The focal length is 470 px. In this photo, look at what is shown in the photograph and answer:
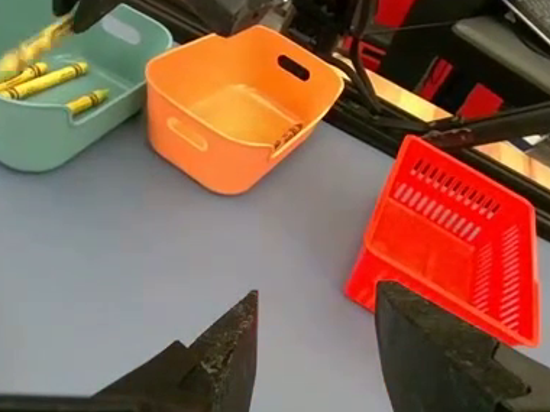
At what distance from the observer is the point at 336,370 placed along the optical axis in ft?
0.872

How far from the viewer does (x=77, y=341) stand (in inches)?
8.79

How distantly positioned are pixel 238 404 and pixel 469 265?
34.6 centimetres

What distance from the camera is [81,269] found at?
0.825 feet

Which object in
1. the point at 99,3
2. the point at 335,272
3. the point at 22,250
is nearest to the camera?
the point at 22,250

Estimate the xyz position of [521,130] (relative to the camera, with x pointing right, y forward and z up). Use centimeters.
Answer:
(20.9, 40.3, 6.4)

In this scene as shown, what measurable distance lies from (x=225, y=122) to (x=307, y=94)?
7.7cm

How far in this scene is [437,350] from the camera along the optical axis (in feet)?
0.237

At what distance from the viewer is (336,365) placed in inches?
10.57

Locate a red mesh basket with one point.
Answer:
(455, 246)

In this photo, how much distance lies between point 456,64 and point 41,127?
2.034ft

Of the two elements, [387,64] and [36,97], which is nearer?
[36,97]

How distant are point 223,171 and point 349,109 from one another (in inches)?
7.38

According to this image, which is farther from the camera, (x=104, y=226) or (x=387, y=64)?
(x=387, y=64)

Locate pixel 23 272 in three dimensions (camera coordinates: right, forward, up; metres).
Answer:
(-0.130, 0.238, -0.034)

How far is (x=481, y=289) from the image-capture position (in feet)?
1.139

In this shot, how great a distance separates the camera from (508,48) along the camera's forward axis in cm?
66.3

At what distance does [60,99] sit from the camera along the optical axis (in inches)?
13.27
